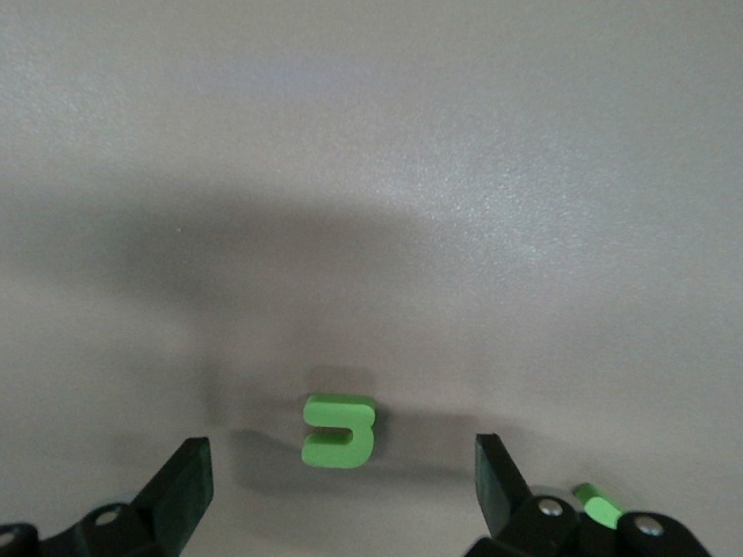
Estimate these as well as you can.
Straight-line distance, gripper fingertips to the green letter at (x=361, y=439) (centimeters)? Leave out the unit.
1.5

